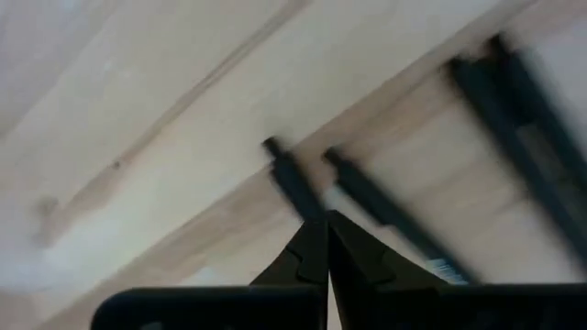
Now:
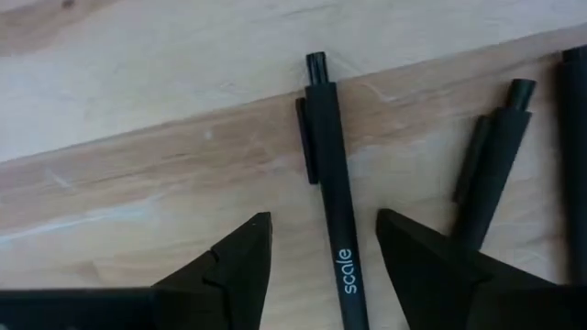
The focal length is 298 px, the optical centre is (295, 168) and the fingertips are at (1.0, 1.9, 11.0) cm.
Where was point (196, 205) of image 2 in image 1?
[236, 260]
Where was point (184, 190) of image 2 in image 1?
[227, 253]
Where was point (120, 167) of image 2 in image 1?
[185, 250]
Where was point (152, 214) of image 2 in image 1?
[212, 275]
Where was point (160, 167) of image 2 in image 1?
[208, 242]
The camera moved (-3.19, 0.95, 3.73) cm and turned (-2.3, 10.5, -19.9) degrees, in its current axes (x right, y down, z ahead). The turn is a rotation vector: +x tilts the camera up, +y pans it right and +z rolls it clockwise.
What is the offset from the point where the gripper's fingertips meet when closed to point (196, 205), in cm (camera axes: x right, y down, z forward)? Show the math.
Match in image 1: (236, 260)
Lens distortion: small
Corrected for the turn = (236, 260) rotated by (2.3, -10.5, 19.9) degrees = (150, 216)
Shift in x = 150 - 196 = -46 px
Pixels from centre = 150 - 295 = -145 px
Depth = (focal length · move right - pixels from centre · move ahead) / shift = (298 · (-3.19) - (-145) · 3.73) / (-46) = (-950.62 - (-540.85)) / (-46) = -409.77 / (-46) = 8.9 cm
Right of the camera = (x - centre x) · depth / focal length = (196 - 295) · 8.9 / 298 = -3.0 cm
Down from the camera = (y - centre y) · depth / focal length = (205 - 168) · 8.9 / 298 = 1.1 cm
Offset = (right, down, depth) - fingertips = (-3.0, 1.1, 8.9) - (1.0, 1.9, 11.0) = (-4.0, -0.8, -2.1) cm
Between the fingers? maybe
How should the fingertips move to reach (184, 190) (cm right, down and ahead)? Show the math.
Match in image 1: (227, 253)
Lens distortion: small
Corrected for the turn = (227, 253) rotated by (2.3, -10.5, 19.9) degrees = (143, 206)
Shift in x = 143 - 184 = -41 px
Pixels from centre = 143 - 295 = -152 px
Depth = (focal length · move right - pixels from centre · move ahead) / shift = (298 · (-3.19) - (-152) · 3.73) / (-41) = (-950.62 - (-566.96)) / (-41) = -383.66 / (-41) = 9.4 cm
Right of the camera = (x - centre x) · depth / focal length = (184 - 295) · 9.4 / 298 = -3.5 cm
Down from the camera = (y - centre y) · depth / focal length = (190 - 168) · 9.4 / 298 = 0.7 cm
Offset = (right, down, depth) - fingertips = (-3.5, 0.7, 9.4) - (1.0, 1.9, 11.0) = (-4.5, -1.2, -1.6) cm
Between the fingers? maybe
